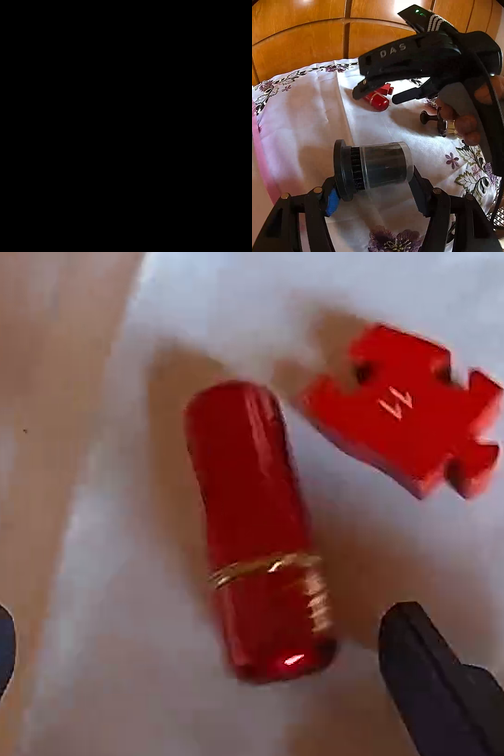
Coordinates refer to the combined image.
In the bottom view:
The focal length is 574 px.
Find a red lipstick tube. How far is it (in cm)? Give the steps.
Position in the image: (259, 527)
Opposite edges: (205, 542), (308, 521)
Size in the image = sqrt((308 - 205)^2 + (542 - 521)^2) = 105 px
Physical size: about 2.3 cm
Distance from the camera = focal length * physical size / size in the image = 574 * 2.3 / 105 = 12.6 cm
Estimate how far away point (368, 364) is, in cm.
13.4
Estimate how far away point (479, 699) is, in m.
0.076
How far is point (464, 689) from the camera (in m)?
0.079
